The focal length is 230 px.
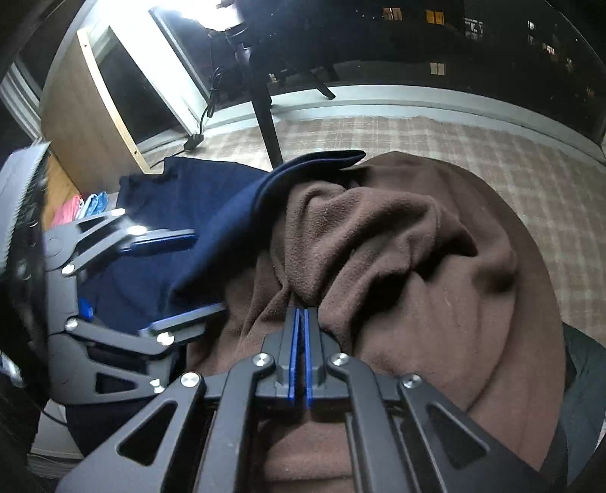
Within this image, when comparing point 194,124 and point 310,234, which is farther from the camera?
point 194,124

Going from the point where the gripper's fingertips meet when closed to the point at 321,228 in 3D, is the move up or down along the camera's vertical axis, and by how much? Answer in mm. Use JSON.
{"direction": "up", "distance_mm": 49}

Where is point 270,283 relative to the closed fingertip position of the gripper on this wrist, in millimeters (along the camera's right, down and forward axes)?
(-20, -19, 6)

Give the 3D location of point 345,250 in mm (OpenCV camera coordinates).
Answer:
(21, -1, 113)

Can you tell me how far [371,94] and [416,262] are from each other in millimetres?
356

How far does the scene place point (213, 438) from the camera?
0.043 metres

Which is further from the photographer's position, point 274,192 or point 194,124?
point 194,124

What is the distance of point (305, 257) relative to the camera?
0.116 m

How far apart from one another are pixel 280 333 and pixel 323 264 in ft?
0.126

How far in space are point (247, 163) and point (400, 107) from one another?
0.270 m

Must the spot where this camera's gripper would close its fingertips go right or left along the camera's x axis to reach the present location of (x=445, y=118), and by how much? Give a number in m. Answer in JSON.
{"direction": "right", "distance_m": 0.225}

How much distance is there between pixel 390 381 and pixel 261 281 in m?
0.090

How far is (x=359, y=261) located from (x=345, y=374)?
2.20 inches

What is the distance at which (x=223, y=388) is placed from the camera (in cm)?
6.4

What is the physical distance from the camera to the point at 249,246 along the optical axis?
134 millimetres

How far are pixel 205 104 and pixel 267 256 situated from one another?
17.21 inches

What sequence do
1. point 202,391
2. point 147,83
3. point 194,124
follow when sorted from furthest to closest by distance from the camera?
point 194,124 > point 147,83 > point 202,391

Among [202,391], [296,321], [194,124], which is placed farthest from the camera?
[194,124]

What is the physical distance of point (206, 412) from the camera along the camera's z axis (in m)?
0.062

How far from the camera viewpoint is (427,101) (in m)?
0.293

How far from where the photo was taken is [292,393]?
69mm

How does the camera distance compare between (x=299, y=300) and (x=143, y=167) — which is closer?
(x=299, y=300)

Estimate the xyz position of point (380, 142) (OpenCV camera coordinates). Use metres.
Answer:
(0.108, -0.155, 0.287)

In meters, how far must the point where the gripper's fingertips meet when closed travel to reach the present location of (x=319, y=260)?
0.038

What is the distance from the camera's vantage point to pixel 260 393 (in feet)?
0.221

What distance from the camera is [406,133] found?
280 mm

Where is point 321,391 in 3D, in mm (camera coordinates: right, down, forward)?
(6, 46, 68)
